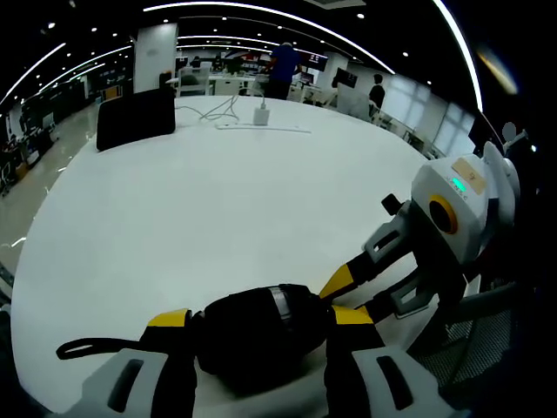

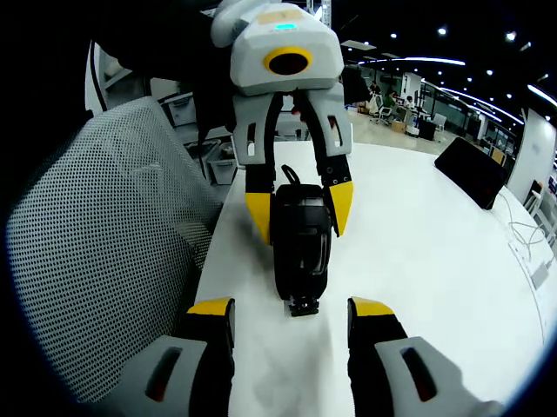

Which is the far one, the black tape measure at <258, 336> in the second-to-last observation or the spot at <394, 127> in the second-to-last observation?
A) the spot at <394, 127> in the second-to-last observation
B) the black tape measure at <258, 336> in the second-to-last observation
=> A) the spot at <394, 127> in the second-to-last observation
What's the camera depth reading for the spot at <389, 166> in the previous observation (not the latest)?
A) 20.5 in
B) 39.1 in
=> A) 20.5 in
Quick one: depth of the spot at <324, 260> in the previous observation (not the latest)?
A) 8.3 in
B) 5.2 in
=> A) 8.3 in
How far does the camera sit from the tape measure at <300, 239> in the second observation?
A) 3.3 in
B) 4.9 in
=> B) 4.9 in
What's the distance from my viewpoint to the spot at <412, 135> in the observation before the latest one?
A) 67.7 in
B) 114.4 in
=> B) 114.4 in
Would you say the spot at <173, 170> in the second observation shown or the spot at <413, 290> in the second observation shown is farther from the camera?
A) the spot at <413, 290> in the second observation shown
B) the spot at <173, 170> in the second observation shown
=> B) the spot at <173, 170> in the second observation shown
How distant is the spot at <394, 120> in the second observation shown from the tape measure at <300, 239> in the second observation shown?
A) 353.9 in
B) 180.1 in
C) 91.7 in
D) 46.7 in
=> B) 180.1 in
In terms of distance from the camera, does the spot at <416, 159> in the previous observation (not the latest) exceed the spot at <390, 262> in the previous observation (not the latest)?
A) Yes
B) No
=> A) Yes
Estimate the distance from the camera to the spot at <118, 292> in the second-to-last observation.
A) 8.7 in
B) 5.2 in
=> B) 5.2 in
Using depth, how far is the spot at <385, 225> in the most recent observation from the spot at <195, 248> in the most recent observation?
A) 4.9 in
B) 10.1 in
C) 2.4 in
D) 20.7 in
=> B) 10.1 in
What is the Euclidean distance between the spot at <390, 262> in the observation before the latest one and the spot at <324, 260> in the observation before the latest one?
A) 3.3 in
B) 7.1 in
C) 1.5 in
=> A) 3.3 in
